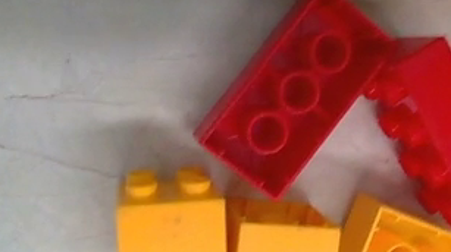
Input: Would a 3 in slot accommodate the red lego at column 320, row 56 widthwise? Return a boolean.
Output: true
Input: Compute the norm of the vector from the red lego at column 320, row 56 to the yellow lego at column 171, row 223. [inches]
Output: roughly 2.8 in
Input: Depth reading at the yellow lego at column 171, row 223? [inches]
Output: roughly 6.6 in
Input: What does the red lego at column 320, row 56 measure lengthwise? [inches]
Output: roughly 2.5 in
